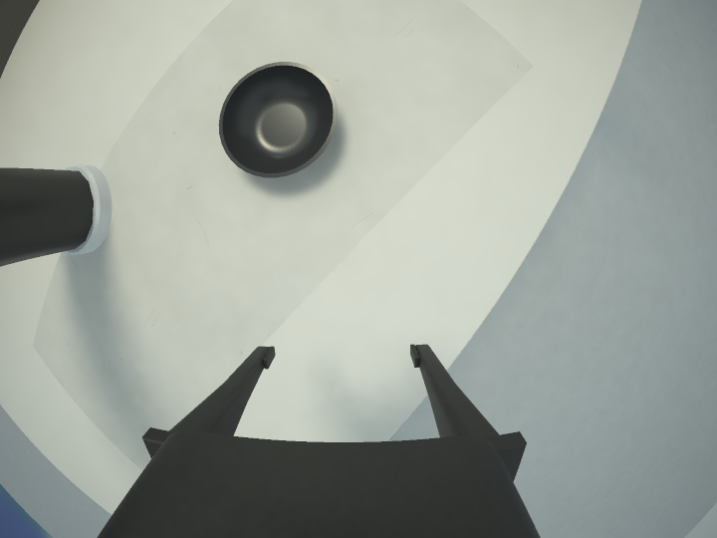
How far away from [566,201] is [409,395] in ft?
2.831

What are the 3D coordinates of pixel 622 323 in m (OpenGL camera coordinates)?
(0.940, -0.193, -0.891)

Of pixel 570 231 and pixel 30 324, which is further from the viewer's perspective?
pixel 570 231

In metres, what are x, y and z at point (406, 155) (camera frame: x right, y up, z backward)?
(0.036, 0.084, -0.232)

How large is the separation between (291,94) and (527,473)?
4.711 ft

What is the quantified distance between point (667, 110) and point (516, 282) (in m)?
0.968

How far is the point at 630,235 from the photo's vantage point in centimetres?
83.7

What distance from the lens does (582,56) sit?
207mm

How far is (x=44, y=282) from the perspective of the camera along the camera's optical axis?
265 mm

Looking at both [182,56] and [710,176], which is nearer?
[182,56]

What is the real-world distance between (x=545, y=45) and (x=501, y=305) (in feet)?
2.595

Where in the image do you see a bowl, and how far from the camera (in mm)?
(278,120), 226 mm

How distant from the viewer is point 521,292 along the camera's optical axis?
0.885m

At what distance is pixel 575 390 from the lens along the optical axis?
941 millimetres

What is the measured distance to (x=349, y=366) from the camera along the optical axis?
264 mm

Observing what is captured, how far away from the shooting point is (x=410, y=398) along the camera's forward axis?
0.268 meters

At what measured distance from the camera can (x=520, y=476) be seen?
1017 mm

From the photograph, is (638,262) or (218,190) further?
(638,262)
